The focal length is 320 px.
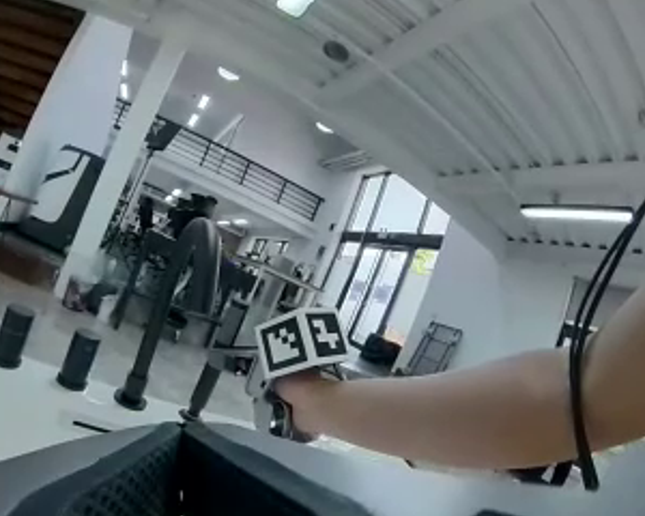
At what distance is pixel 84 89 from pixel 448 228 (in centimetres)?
579.8

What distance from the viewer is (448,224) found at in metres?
5.887

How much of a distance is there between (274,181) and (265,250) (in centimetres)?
120.9

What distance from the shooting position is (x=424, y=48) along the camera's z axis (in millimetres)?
2253

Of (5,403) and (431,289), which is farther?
(431,289)

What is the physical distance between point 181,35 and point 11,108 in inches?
113.30

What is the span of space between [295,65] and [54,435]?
3.571 m

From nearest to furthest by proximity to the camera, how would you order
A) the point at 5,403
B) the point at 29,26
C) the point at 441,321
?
the point at 5,403
the point at 29,26
the point at 441,321

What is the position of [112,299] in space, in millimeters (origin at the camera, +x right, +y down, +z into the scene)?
(-1659, 353, 2241)

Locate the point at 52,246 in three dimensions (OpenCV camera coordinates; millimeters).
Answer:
(-2463, -130, 2315)

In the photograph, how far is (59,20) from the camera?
2280mm

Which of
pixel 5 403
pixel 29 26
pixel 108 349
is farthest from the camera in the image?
pixel 29 26

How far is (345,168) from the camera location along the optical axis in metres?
6.190

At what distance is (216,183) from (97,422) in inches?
199.05

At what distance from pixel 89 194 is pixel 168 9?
1.985 m

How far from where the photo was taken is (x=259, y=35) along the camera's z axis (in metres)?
2.763

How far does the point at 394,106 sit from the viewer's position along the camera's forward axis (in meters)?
3.362

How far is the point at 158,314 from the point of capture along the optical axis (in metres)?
0.412

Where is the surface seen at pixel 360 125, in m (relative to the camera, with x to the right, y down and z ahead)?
(0.476, -1.454, 3.711)

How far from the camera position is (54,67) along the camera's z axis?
2.639m

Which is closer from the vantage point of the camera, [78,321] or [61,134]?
[78,321]

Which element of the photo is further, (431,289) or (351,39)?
(431,289)

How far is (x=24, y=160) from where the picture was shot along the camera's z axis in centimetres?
199.1
